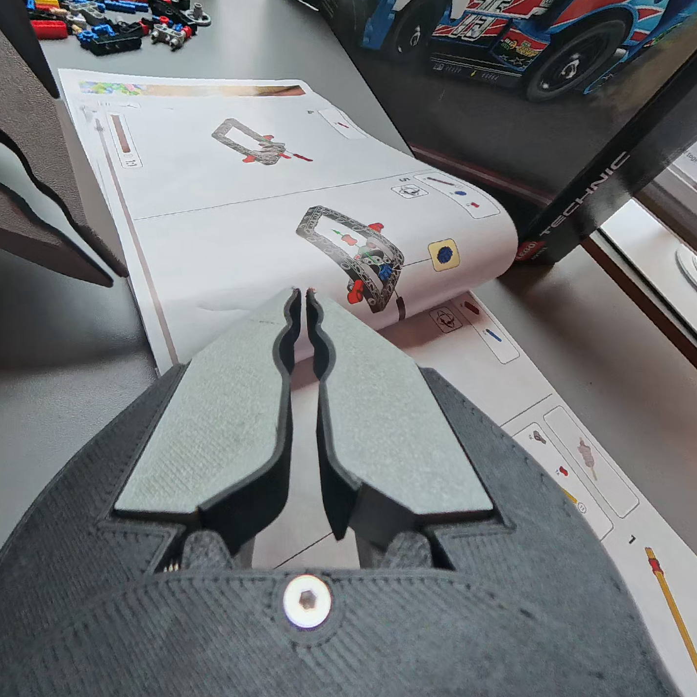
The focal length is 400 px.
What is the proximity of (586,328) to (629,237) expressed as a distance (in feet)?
0.460

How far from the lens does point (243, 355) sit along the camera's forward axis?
0.318 ft

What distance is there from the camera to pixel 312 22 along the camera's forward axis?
40.6 cm

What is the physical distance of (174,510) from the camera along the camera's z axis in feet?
0.205

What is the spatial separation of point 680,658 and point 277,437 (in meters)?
0.212

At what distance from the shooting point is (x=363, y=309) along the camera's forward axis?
0.183 metres

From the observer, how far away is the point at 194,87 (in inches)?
11.07

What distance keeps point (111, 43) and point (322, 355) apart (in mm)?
329

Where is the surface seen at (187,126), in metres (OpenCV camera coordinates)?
(-0.112, -0.153, 0.252)

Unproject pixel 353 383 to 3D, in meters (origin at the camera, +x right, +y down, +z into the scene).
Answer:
(0.000, 0.008, 0.092)

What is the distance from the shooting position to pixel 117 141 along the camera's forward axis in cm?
22.3

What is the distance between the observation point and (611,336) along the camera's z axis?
28.9cm

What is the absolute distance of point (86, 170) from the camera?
132 millimetres

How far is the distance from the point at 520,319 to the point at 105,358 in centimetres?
24.0

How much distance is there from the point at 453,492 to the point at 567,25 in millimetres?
264

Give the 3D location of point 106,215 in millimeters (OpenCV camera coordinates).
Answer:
(-94, -52, 140)

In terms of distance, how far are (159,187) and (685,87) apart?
10.16 inches

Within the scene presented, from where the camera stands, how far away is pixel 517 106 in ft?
0.812
